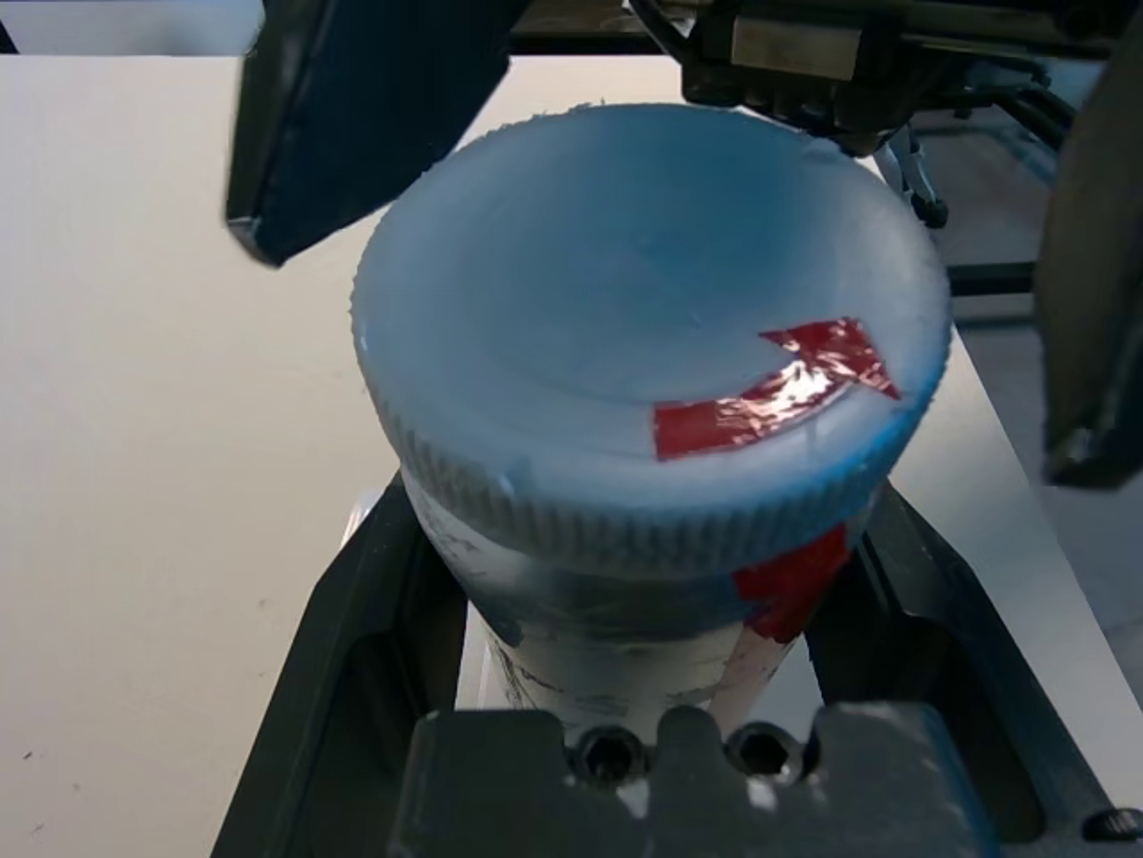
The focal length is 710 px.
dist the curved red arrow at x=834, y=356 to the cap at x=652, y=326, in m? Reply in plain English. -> distance from the curved red arrow at x=834, y=356 to the cap at x=652, y=326 is roughly 0.016 metres
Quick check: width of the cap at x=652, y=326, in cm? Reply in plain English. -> A grasp on the cap at x=652, y=326 requires a jaw opening of about 5.6 centimetres.
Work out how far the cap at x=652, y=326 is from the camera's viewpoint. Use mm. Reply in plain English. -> Measured from the camera, the cap at x=652, y=326 is 65 millimetres away.
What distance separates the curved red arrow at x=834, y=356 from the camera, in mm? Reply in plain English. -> In camera coordinates, the curved red arrow at x=834, y=356 has a depth of 62 millimetres.
